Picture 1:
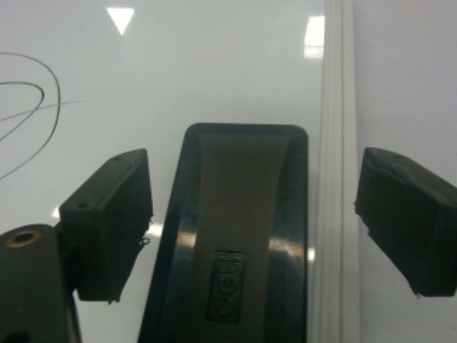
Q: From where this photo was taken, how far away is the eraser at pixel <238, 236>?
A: roughly 10.2 cm
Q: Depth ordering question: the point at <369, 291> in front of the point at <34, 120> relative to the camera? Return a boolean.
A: true
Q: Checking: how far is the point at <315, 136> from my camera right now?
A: roughly 15.4 cm
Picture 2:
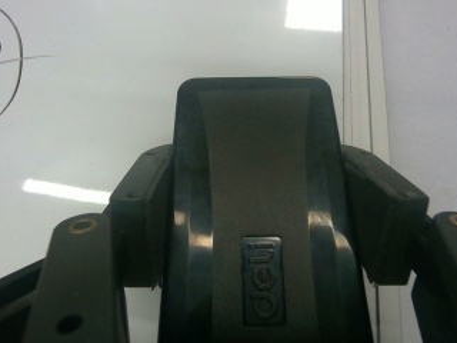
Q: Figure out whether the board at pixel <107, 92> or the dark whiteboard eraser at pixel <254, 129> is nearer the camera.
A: the dark whiteboard eraser
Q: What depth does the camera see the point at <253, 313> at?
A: roughly 6.6 cm
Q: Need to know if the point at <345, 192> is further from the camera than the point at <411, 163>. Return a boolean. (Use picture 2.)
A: false
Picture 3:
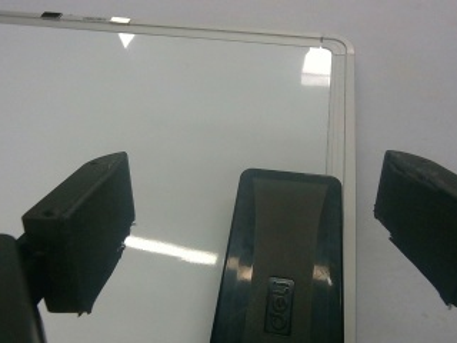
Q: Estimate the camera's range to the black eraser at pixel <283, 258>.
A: roughly 12.8 cm
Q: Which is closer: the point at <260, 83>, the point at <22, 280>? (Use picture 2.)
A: the point at <22, 280>
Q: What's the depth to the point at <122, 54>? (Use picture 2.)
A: roughly 14.7 cm
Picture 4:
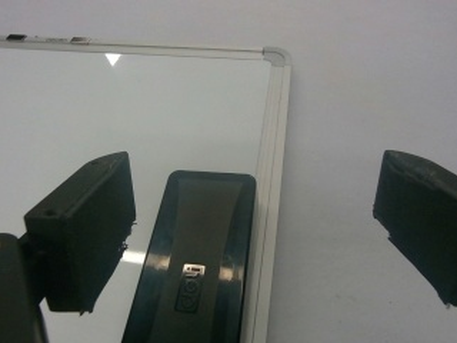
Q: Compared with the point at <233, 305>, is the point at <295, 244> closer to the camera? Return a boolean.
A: false
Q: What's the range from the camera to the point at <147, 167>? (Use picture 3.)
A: roughly 19.5 cm
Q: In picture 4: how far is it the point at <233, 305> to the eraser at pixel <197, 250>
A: roughly 2.9 cm
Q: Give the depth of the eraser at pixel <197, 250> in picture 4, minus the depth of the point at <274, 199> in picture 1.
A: 3.8 cm
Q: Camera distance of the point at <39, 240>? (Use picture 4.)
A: roughly 6.7 cm
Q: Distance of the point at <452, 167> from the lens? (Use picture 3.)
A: roughly 19.4 cm
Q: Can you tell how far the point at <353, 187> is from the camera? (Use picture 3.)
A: roughly 17.6 cm
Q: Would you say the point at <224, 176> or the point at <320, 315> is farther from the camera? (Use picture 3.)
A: the point at <224, 176>
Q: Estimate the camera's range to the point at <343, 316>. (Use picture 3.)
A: roughly 11.7 cm
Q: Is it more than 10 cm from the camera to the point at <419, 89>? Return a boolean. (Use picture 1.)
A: true
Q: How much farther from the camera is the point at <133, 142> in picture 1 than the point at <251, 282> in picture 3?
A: 4.1 cm
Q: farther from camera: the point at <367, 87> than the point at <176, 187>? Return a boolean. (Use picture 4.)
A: true
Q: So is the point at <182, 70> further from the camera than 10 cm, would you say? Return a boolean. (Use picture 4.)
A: true
